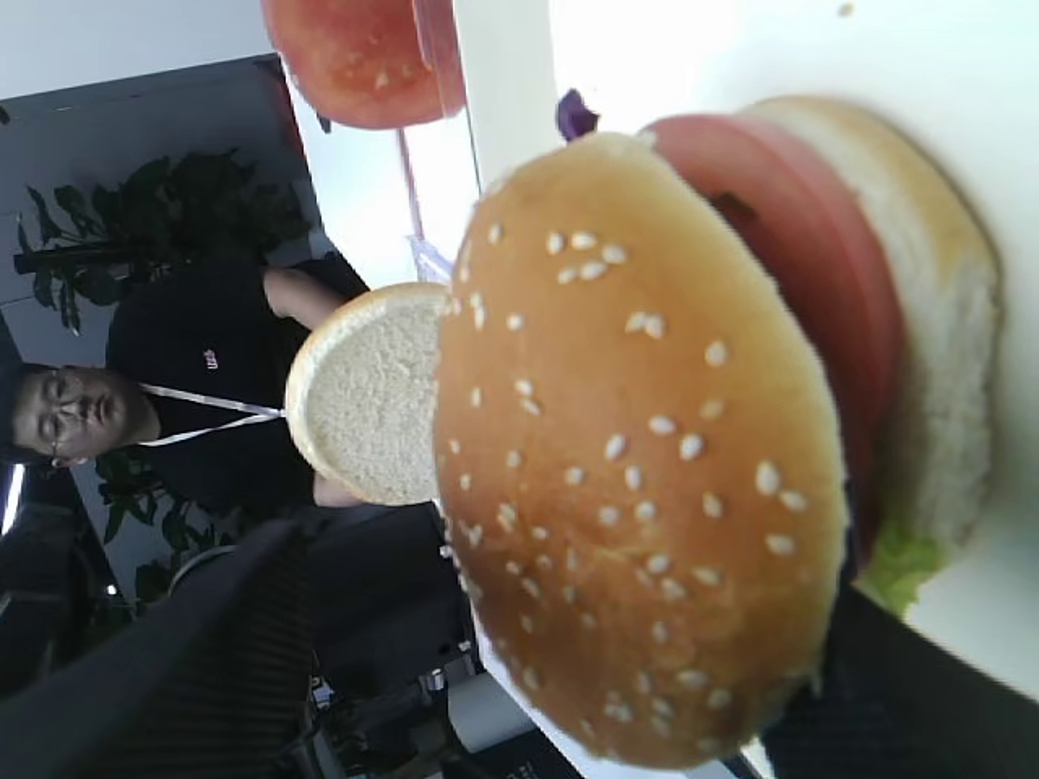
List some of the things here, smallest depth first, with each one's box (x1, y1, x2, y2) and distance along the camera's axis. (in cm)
white cutting board: [549, 0, 1039, 699], 10.8 cm
bottom burger bun: [745, 97, 998, 612], 11.3 cm
red tomato slice: [651, 115, 903, 505], 11.3 cm
green lettuce leaf: [859, 519, 946, 618], 11.8 cm
red tomato slice: [263, 0, 464, 130], 23.1 cm
bottom burger bun: [286, 284, 446, 505], 28.8 cm
white lanyard: [140, 385, 286, 446], 160.7 cm
green potted plant: [15, 149, 310, 333], 316.2 cm

